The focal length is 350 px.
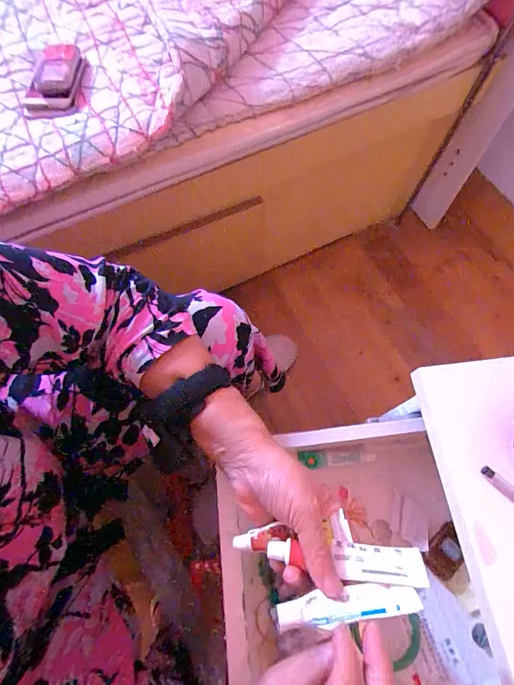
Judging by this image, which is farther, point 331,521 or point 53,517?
point 53,517

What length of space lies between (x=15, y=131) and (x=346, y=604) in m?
0.673

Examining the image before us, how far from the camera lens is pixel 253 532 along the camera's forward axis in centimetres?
29.4

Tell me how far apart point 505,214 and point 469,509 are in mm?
880

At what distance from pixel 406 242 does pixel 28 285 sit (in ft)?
3.310

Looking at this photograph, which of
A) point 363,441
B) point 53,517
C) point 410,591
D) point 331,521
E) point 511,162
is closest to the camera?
point 410,591

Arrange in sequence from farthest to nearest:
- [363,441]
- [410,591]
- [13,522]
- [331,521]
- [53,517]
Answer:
[363,441]
[53,517]
[13,522]
[331,521]
[410,591]

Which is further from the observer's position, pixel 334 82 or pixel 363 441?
pixel 334 82

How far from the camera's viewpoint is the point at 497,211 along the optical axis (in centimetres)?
90.0

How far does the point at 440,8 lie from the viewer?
55.6 centimetres

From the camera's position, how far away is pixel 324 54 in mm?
551

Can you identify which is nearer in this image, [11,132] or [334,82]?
[11,132]

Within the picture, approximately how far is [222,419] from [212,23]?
605 mm

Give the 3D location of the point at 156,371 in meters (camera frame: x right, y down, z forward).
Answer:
(-0.090, 0.026, 0.315)

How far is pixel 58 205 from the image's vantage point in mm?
476

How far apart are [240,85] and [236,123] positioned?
6.7 cm

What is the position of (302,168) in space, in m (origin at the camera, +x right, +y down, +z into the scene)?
(0.084, -0.321, 0.642)

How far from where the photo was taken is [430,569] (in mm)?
411

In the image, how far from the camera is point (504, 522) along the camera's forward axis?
294mm

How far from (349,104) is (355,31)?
0.389 feet

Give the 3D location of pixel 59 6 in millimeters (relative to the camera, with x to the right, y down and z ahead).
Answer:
(-365, -622, 645)

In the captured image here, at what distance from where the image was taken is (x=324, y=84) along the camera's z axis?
1.797 feet

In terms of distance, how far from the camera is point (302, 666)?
0.733 feet
